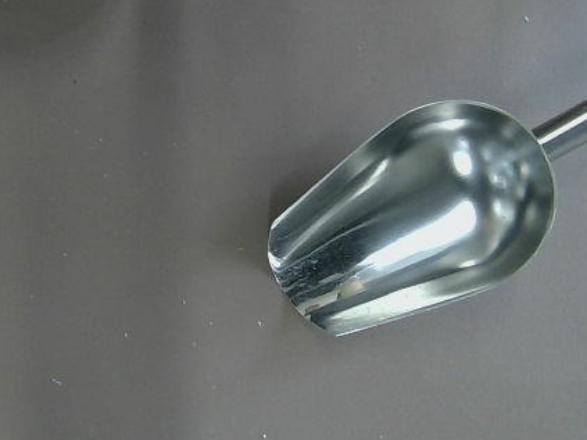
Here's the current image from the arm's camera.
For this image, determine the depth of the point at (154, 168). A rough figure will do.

Maybe 0.36 m.

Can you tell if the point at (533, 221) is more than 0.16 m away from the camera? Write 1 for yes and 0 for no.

1

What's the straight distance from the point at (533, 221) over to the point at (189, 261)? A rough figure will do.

I get 0.18 m.

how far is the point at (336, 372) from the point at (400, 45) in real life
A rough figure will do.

Around 0.19 m.

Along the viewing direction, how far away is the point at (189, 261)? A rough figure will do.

Approximately 0.36 m.

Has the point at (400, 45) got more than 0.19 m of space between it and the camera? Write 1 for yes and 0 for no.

1

